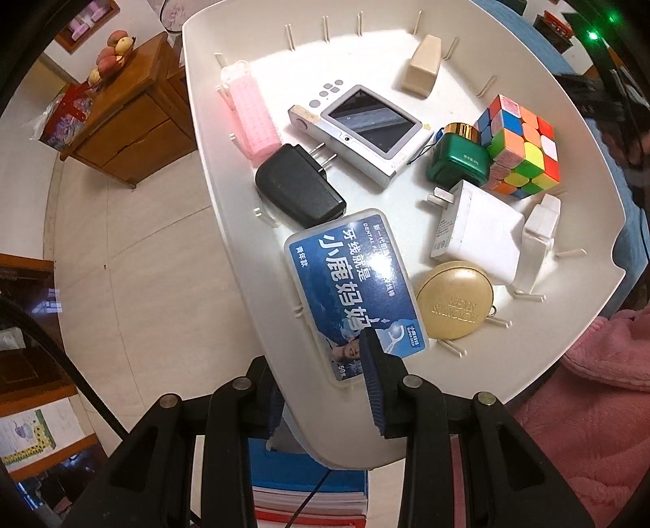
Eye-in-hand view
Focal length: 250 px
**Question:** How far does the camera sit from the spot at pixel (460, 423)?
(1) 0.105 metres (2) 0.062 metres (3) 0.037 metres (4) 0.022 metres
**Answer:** (2) 0.062 metres

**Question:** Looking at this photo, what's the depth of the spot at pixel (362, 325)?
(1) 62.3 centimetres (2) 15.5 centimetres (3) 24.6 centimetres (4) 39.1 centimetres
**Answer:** (3) 24.6 centimetres

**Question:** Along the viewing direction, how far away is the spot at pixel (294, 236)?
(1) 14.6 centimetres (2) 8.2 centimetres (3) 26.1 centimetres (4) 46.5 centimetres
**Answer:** (3) 26.1 centimetres

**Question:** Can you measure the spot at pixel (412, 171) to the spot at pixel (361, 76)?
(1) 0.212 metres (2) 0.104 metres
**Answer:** (1) 0.212 metres

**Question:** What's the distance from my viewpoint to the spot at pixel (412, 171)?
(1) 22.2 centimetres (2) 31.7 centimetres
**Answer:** (2) 31.7 centimetres

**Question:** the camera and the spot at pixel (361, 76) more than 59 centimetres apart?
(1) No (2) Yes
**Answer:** (1) No

